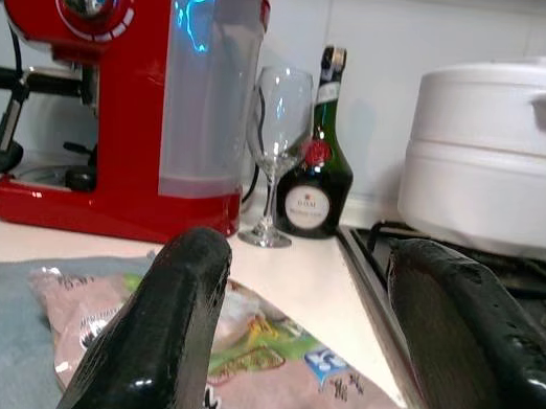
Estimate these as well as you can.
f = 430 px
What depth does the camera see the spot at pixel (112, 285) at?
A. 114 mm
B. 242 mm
B.
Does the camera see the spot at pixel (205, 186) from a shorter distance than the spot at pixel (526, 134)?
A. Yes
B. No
B.
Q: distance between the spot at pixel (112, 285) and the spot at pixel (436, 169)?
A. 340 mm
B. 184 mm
A.
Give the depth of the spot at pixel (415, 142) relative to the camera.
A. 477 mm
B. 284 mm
A.
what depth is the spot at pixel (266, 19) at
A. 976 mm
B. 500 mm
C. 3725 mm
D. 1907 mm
B.
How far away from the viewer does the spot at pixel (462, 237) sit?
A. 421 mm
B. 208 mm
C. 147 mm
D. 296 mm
A.
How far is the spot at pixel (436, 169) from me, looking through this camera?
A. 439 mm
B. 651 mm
A.
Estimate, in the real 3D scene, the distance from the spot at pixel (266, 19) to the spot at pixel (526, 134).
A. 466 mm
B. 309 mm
B.
